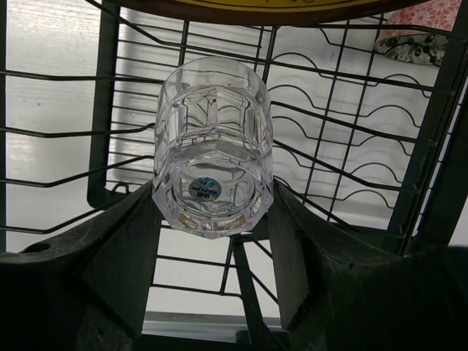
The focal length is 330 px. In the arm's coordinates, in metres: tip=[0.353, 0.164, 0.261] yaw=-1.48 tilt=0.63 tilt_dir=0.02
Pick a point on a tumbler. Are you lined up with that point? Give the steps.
Tumbler: pixel (213, 146)
Going straight down, the gripper lands at: (214, 189)
Gap right in the picture ≈ -0.001 m
Gap up in the picture ≈ 0.026 m
Picture right, in the arm's axes = (cos(yaw), sin(yaw)) = (cos(-1.48), sin(-1.48)) = (0.091, -0.996)
Picture up, in the arm's axes = (-sin(yaw), cos(yaw)) = (0.996, 0.091)
Move = gap right * picture right + gap up * picture up = -0.001 * (0.091, -0.996) + 0.026 * (0.996, 0.091) = (0.026, 0.003) m
Target = tip + move = (0.353, 0.164) + (0.026, 0.003) = (0.379, 0.167) m
Distance to move = sqrt(0.026^2 + 0.003^2) = 0.026 m
Lined up (within 0.02 m)? 0.026 >= 0.02, so no
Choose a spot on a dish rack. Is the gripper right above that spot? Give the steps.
Dish rack: pixel (345, 121)
Going straight down, the gripper lands at: (214, 189)
Gap right in the picture ≈ 0.153 m
Gap up in the picture ≈ -0.009 m, ignoring height (the point only appears above the landing spot because of the viewpoint)
Picture right, in the arm's axes = (cos(yaw), sin(yaw)) = (cos(-1.48), sin(-1.48)) = (0.091, -0.996)
Picture up, in the arm's axes = (-sin(yaw), cos(yaw)) = (0.996, 0.091)
Move = gap right * picture right + gap up * picture up = 0.153 * (0.091, -0.996) + (-0.009) * (0.996, 0.091) = (0.005, -0.153) m
Target = tip + move = (0.353, 0.164) + (0.005, -0.153) = (0.358, 0.011) m
Distance to move = sqrt(0.005^2 + (-0.153)^2) = 0.153 m
Lined up (within 0.02 m)? 0.153 >= 0.02, so no
